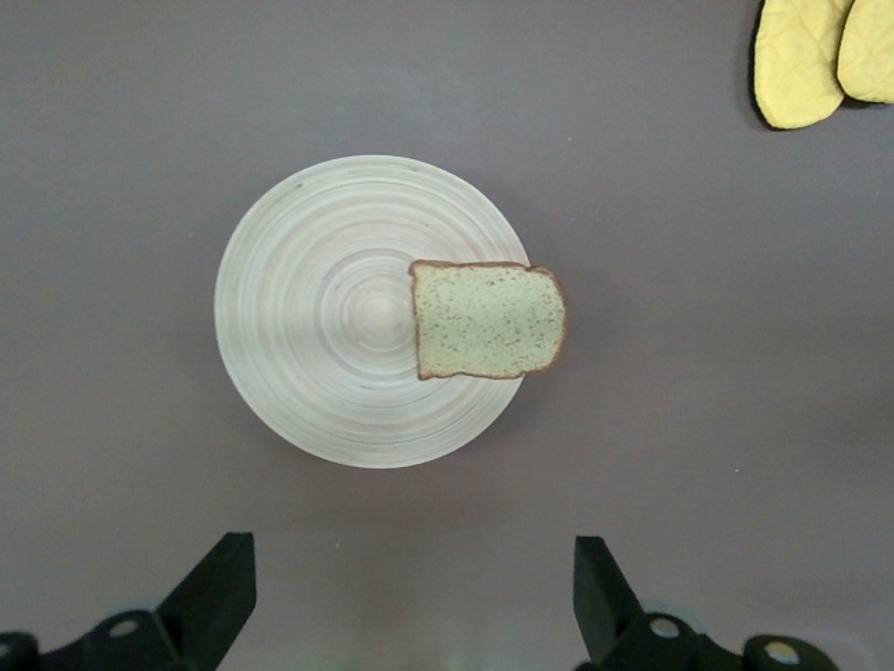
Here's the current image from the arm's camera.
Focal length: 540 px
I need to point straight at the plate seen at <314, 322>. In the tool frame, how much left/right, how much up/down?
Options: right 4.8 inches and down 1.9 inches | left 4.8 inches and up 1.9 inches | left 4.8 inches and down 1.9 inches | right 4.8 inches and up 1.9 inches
left 4.8 inches and up 1.9 inches
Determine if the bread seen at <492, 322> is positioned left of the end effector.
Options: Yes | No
No
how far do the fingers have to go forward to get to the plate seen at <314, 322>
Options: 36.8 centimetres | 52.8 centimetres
36.8 centimetres
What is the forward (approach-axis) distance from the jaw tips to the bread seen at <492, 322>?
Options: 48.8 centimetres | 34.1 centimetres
34.1 centimetres
